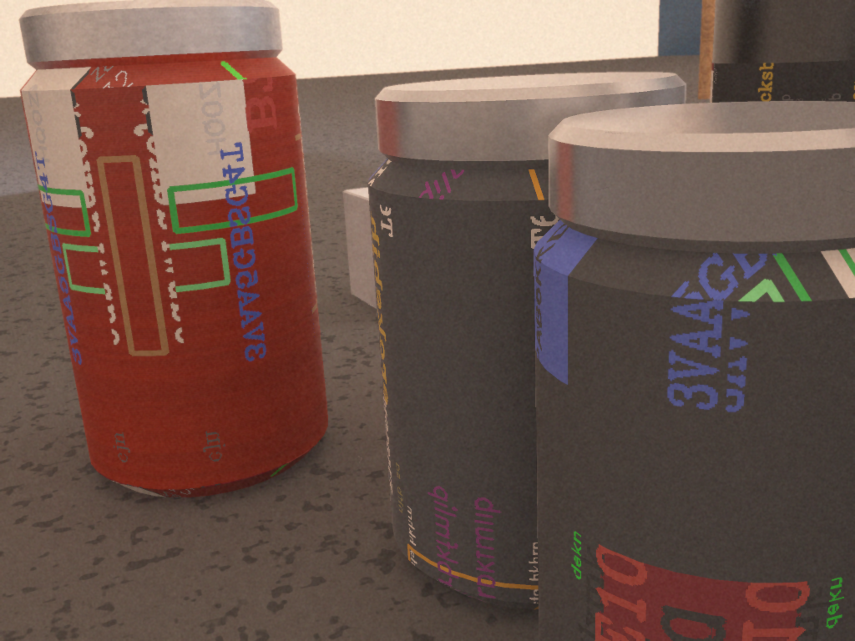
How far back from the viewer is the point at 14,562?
22.1 cm

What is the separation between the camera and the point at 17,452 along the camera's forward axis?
11.19 inches

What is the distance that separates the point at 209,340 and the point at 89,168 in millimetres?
54

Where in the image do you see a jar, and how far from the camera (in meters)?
[179,238], 0.221 meters

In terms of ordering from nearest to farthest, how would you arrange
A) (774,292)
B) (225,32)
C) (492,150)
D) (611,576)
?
(774,292)
(611,576)
(492,150)
(225,32)

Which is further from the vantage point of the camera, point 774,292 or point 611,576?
point 611,576

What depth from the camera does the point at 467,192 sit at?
16.2cm

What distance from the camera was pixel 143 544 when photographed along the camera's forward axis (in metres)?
0.226

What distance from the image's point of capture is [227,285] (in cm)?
22.9

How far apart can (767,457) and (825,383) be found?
1.2cm

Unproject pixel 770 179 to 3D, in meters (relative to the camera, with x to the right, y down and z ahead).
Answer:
(0.041, -0.017, 0.102)

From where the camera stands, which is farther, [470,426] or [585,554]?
[470,426]

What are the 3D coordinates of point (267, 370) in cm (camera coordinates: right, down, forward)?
(-4.6, 1.4, 24.2)

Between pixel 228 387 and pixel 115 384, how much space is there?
0.031m

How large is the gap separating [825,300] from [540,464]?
0.180 feet

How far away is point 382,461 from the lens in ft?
0.868

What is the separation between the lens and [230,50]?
219mm

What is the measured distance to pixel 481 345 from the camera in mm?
169
